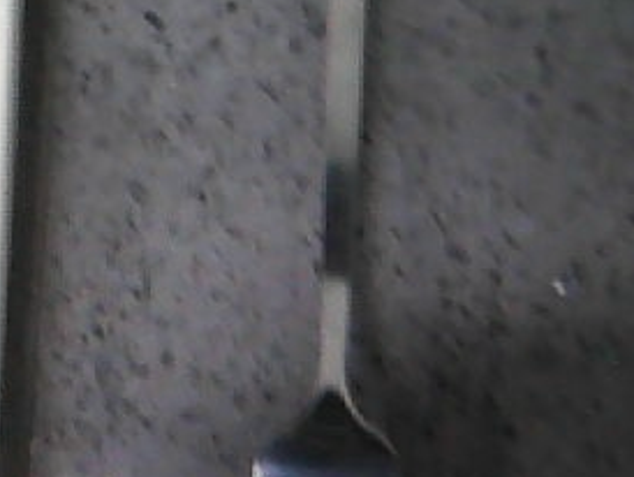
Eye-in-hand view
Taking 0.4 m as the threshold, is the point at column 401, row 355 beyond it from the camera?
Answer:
no
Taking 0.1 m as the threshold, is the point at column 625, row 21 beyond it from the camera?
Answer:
yes
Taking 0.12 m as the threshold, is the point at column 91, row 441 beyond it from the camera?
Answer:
yes
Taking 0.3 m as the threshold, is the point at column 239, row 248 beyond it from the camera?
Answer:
no
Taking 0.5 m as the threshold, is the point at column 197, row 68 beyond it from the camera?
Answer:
no
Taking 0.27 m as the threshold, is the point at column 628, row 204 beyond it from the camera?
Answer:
no
